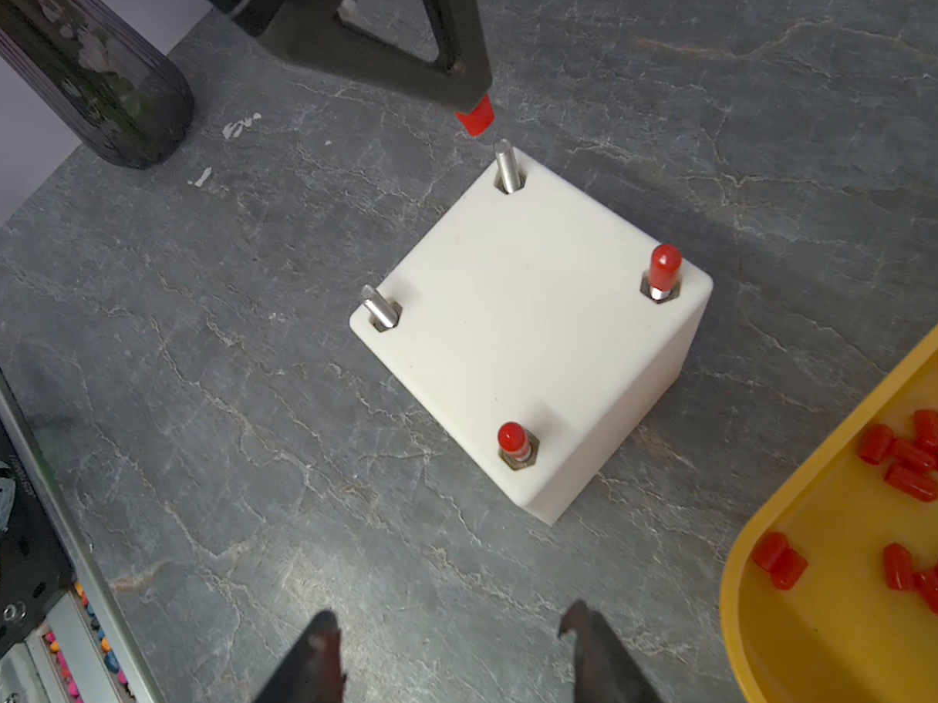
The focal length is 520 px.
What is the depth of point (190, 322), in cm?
39.9
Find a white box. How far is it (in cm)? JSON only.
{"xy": [532, 338], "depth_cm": 20.4}
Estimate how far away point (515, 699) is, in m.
0.26
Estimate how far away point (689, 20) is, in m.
0.37
